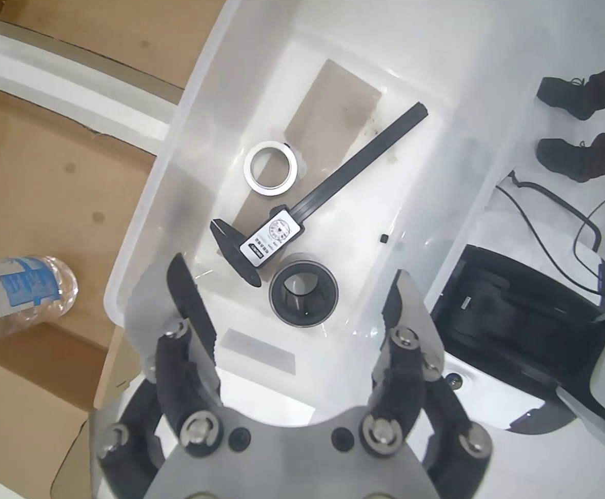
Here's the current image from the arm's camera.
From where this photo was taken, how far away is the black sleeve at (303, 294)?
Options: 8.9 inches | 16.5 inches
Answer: 8.9 inches
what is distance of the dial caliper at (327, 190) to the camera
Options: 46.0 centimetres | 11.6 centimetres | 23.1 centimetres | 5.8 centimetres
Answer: 23.1 centimetres
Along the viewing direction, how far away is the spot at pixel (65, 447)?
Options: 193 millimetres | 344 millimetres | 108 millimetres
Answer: 193 millimetres
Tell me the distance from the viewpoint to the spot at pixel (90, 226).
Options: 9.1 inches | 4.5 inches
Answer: 9.1 inches
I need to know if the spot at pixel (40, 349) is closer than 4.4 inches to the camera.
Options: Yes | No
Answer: No
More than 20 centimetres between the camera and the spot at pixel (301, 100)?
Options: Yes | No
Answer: Yes
